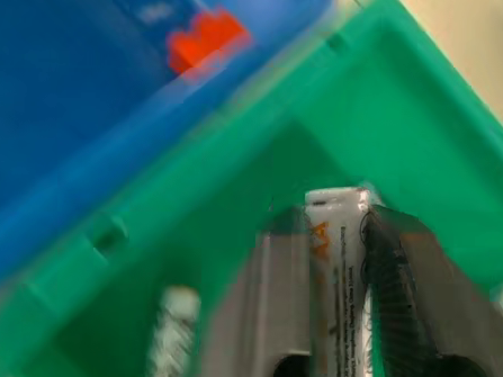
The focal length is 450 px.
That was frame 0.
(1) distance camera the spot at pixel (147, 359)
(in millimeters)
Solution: Roughly 162 mm
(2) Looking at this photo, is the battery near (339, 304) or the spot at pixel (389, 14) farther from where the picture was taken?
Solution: The spot at pixel (389, 14)
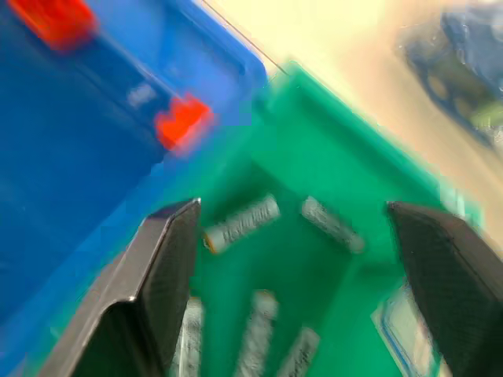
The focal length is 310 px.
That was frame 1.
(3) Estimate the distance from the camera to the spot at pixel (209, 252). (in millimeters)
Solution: Roughly 173 mm
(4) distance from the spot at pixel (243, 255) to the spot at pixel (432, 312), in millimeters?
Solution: Roughly 117 mm
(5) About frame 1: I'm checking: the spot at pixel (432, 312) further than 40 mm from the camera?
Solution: Yep
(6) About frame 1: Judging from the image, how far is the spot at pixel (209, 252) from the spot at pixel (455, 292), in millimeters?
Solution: Roughly 127 mm
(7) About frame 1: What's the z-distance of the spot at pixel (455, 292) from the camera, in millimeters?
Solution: Roughly 65 mm
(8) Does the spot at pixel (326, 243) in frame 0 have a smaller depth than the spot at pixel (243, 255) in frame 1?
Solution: Yep
